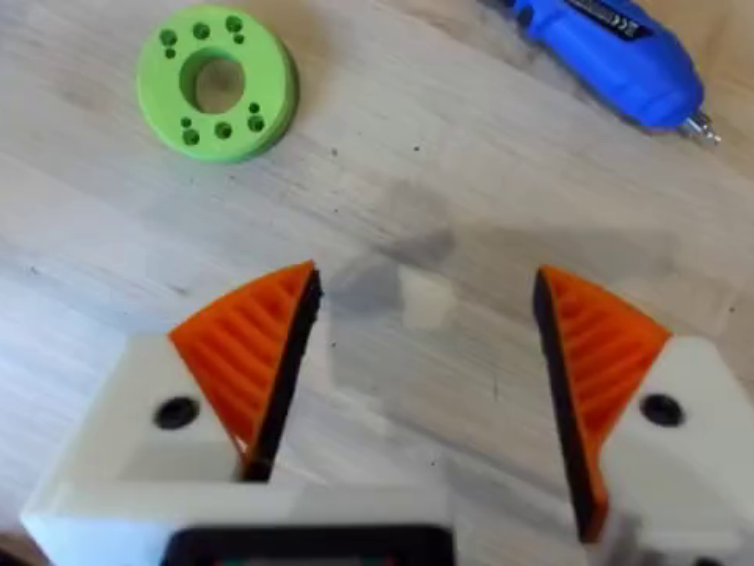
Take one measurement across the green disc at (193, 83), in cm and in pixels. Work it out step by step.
True span ≈ 9.0 cm
Opposite edges: (137, 83), (296, 83)
Span in the image = 296 - 137 = 159 px
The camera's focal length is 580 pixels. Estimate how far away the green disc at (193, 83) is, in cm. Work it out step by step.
Distance from the camera = focal length * true span / span in the image = 580 * 9.0 / 159 = 32.8 cm
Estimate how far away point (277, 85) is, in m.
0.33
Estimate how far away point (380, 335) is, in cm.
35.4
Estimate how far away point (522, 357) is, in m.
0.35
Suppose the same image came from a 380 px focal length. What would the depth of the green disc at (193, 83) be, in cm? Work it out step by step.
Distance from the camera = focal length * true span / span in the image = 380 * 9.0 / 159 = 21.5 cm
